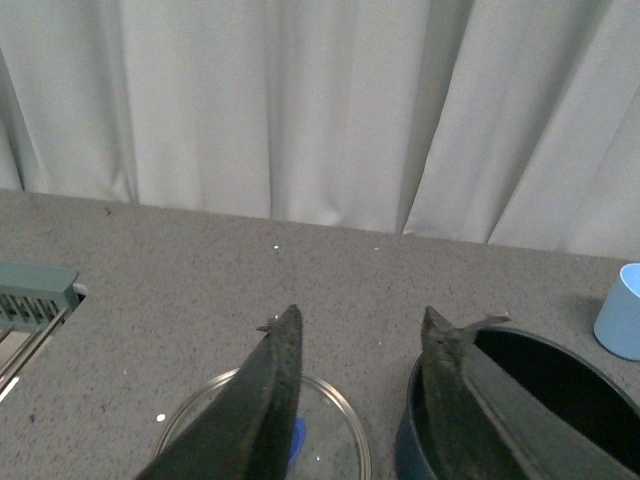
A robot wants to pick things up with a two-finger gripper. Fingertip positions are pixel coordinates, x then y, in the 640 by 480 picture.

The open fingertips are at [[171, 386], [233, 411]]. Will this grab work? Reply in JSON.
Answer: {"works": true}

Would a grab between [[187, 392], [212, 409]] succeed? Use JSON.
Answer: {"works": true}

